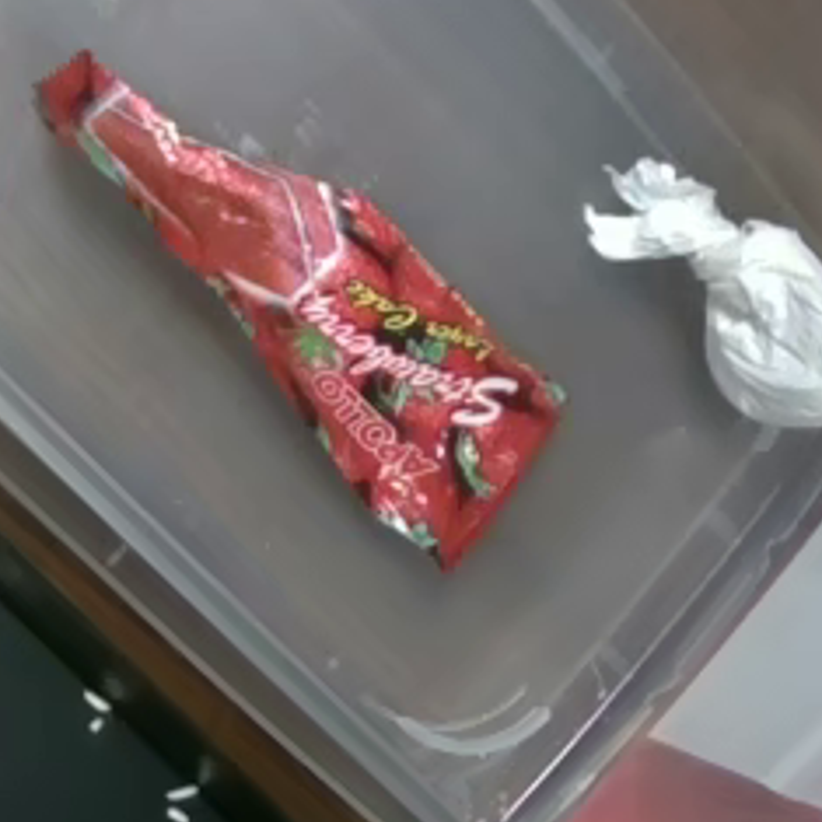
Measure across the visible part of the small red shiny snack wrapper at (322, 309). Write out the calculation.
Physical size ≈ 13.4 cm
Edges: (71, 63), (508, 492)
Size in pixels = √((508 - 71)² + (492 - 63)²) = 612 px
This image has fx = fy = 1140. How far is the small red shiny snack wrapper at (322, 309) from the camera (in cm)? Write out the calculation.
Depth = focal length × physical size / size in pixels = 1140 × 13.4 / 612 = 25.0 cm
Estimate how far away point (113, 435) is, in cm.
25.0
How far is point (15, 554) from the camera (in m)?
0.238
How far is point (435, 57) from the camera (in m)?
0.276
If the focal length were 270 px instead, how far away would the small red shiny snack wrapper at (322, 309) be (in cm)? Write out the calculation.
Depth = focal length × physical size / size in pixels = 270 × 13.4 / 612 = 5.9 cm
